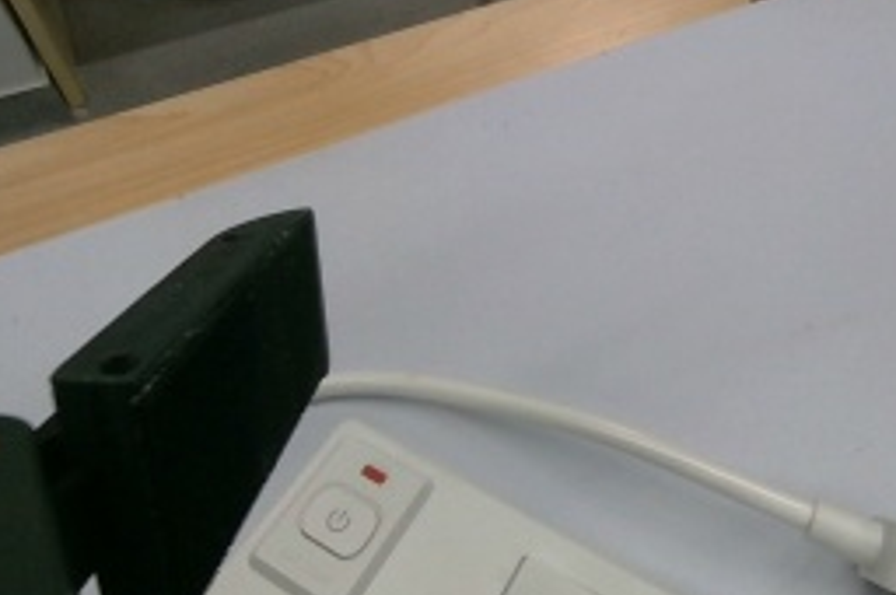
Does the power button located at column 337, row 519 measure wider than 3 cm across?
no
What depth would a depth sensor at the camera report for the power button located at column 337, row 519 in cm? Leave out the unit.
18.6
